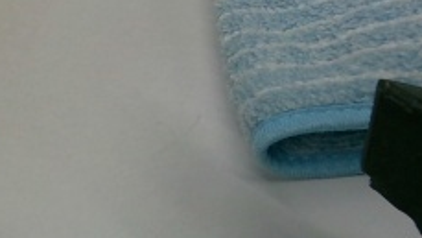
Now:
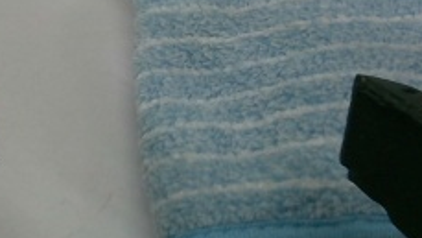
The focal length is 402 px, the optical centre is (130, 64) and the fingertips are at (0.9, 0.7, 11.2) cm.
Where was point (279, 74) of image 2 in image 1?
[349, 5]
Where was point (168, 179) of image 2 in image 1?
[253, 83]
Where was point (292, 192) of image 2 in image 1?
[367, 81]
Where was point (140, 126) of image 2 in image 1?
[225, 54]
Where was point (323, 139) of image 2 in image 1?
[395, 43]
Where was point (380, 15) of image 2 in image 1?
out of view
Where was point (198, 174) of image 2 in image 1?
[280, 77]
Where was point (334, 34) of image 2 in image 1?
out of view
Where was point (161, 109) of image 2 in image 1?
[242, 37]
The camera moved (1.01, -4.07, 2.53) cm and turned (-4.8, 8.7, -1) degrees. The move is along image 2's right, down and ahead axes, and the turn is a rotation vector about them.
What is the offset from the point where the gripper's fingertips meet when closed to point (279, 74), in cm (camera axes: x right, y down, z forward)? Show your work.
Same point in image 1: (349, 5)
Lens distortion: small
Without the rotation = (349, 5) rotated by (4.8, -8.7, 1) degrees = (279, -22)
Parallax in y = -22 - 74 = -96 px
Pixels from centre = -22 - 64 = -86 px
Depth = (focal length × move down - pixels from centre × move ahead) / parallax = (402 × (-4.07) - (-86) × 2.53) / (-96) = (-1636.14 - (-217.58)) / (-96) = -1418.56 / (-96) = 14.8 cm
Right of the camera = (x - centre x) × depth / focal length = (279 - 130) × 14.8 / 402 = 5.5 cm
Down from the camera = (y - centre y) × depth / focal length = (74 - 64) × 14.8 / 402 = 0.4 cm
Offset = (right, down, depth) - fingertips = (5.5, 0.4, 14.8) - (0.9, 0.7, 11.2) = (4.6, -0.3, 3.6) cm
Between the fingers? no
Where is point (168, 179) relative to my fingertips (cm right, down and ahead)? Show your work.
Same point in image 1: (253, 83)
Lens distortion: small
Without the rotation = (253, 83) rotated by (4.8, -8.7, 1) degrees = (189, 51)
Parallax in y = 51 - 179 = -128 px
Pixels from centre = 51 - 64 = -13 px
Depth = (focal length × move down - pixels from centre × move ahead) / parallax = (402 × (-4.07) - (-13) × 2.53) / (-128) = (-1636.14 - (-32.89)) / (-128) = -1603.25 / (-128) = 12.5 cm
Right of the camera = (x - centre x) × depth / focal length = (168 - 130) × 12.5 / 402 = 1.2 cm
Down from the camera = (y - centre y) × depth / focal length = (179 - 64) × 12.5 / 402 = 3.6 cm
Offset = (right, down, depth) - fingertips = (1.2, 3.6, 12.5) - (0.9, 0.7, 11.2) = (0.3, 2.9, 1.3) cm
Between the fingers? no
